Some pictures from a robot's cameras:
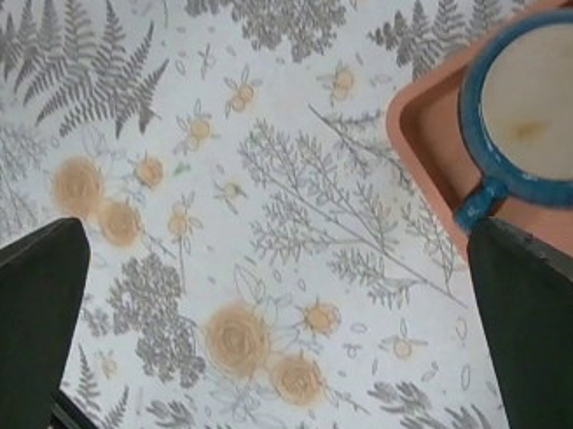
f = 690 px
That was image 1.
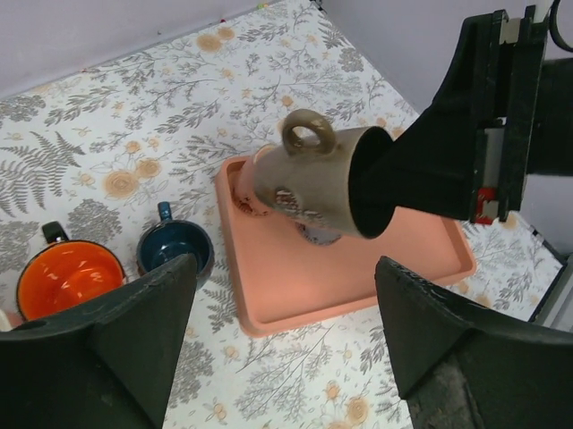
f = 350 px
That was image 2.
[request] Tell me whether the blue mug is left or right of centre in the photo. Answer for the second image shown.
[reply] left
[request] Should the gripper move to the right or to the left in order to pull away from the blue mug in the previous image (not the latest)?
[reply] left
